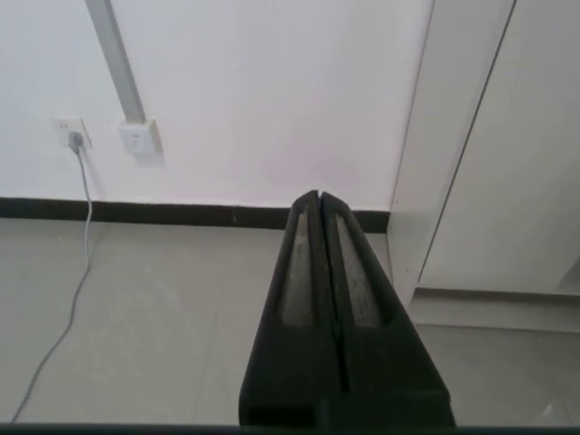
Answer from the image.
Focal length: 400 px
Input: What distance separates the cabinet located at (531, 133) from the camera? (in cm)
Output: ~45.3 cm
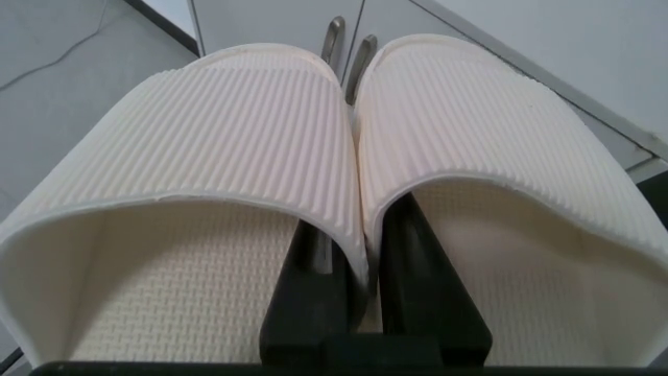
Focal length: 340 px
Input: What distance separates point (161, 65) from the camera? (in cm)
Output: ~101.5 cm
